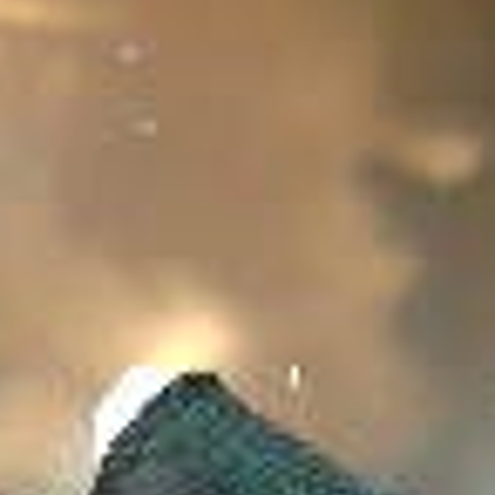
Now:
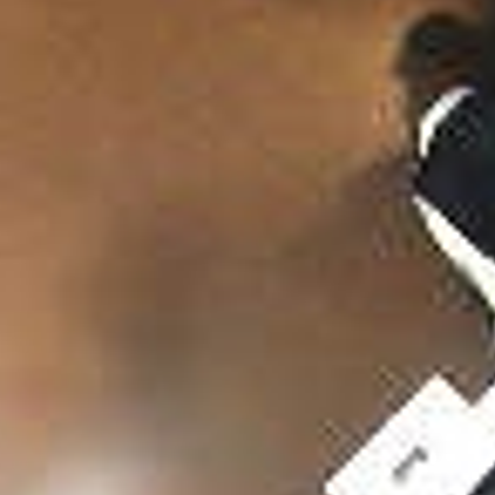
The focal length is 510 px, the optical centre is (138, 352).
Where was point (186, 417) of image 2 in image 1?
[307, 64]
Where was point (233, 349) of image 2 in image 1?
[336, 17]
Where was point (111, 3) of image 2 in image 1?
out of view
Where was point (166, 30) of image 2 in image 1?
out of view
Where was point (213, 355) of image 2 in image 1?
[326, 23]
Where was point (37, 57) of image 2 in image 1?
out of view
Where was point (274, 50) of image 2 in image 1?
out of view
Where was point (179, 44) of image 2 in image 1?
out of view
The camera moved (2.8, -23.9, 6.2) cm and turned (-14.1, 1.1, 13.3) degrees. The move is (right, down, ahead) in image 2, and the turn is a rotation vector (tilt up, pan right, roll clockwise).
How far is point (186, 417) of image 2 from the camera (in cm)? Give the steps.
In image 1: (307, 64)
Lens distortion: too large to triangulate
Estimated depth ~ 13.4 cm
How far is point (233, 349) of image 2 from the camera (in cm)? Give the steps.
In image 1: (336, 17)
Lens distortion: too large to triangulate
Estimated depth ~ 11.2 cm
